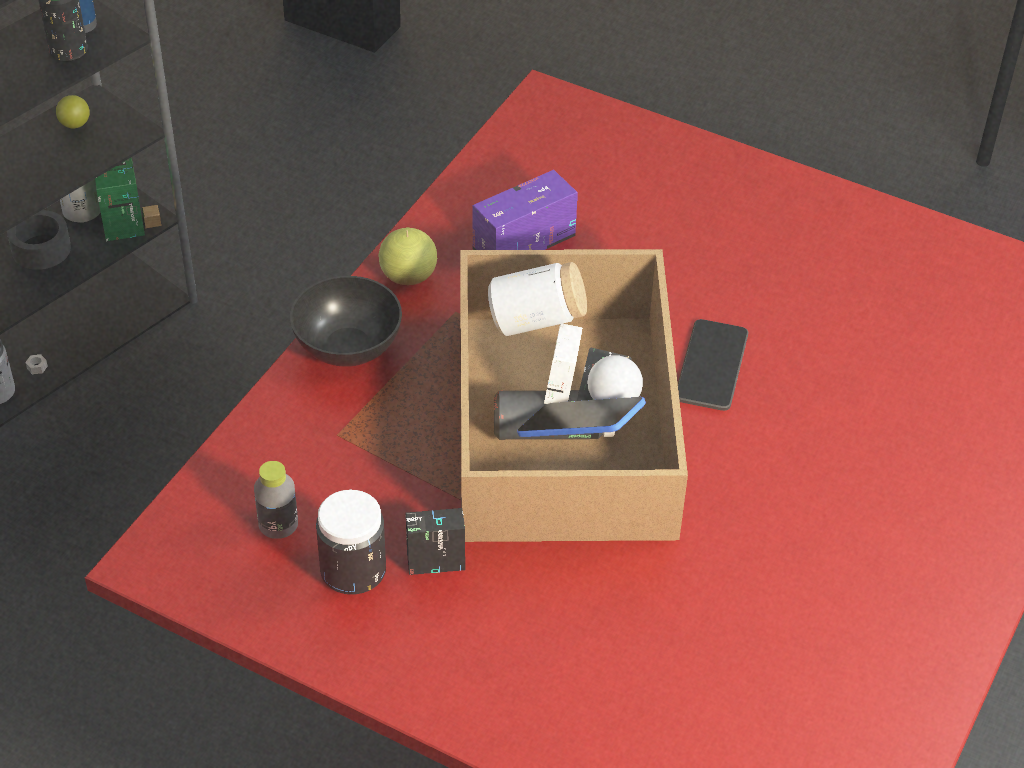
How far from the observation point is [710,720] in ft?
6.869

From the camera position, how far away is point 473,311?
98.29 inches

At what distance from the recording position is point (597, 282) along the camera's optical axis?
2.463 metres

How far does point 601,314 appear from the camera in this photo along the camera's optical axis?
250.6cm

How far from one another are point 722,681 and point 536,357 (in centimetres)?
53.8

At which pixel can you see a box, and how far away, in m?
[435, 541], 2.182 m

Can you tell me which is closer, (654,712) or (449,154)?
(654,712)

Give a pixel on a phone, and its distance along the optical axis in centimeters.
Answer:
[581,417], 223.7 centimeters

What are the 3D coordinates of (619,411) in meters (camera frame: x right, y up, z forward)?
(0.126, -0.032, 2.211)

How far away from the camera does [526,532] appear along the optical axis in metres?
2.246

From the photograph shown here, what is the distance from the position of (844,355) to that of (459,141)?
5.259ft

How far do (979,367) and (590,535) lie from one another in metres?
0.595

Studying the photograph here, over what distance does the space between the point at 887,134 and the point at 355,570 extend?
7.093ft

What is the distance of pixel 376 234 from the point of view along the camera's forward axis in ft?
12.195

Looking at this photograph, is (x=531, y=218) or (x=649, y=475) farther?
(x=531, y=218)

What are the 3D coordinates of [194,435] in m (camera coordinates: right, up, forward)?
(-0.562, -0.091, 3.352)

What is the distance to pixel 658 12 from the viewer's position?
423.0cm

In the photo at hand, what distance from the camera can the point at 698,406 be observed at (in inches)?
95.02

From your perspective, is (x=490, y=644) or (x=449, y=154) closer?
(x=490, y=644)
